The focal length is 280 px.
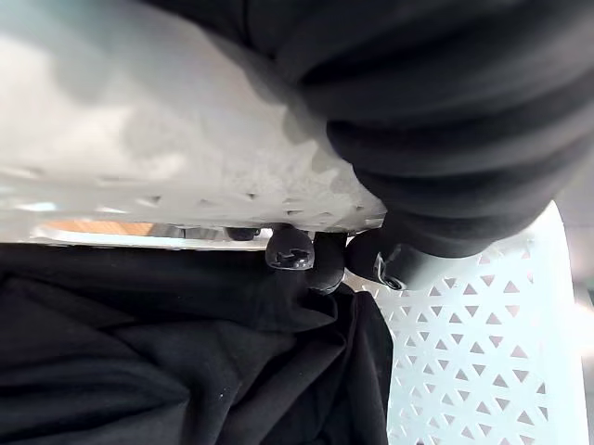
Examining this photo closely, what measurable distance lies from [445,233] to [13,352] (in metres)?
0.125

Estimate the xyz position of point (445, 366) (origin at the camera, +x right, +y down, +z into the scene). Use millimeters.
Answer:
(80, 77, 161)

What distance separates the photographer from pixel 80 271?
3.93 inches

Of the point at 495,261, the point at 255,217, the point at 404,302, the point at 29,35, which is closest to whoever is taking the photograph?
the point at 29,35

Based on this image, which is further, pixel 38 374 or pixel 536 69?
pixel 38 374

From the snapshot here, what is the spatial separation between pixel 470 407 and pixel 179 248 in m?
0.167

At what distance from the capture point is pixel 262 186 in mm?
77

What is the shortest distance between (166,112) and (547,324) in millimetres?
164

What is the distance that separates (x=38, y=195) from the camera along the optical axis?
0.202ft

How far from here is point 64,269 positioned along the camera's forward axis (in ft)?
0.321

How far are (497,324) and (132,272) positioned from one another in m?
0.169

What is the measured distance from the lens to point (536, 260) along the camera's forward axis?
0.421ft

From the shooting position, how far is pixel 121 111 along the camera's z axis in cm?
4.9

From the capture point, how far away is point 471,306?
152 mm

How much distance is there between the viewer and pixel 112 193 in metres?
0.066

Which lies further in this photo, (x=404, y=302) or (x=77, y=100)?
(x=404, y=302)

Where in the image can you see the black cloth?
[166,362]

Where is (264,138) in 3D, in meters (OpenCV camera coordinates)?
(-0.009, -0.021, 0.063)
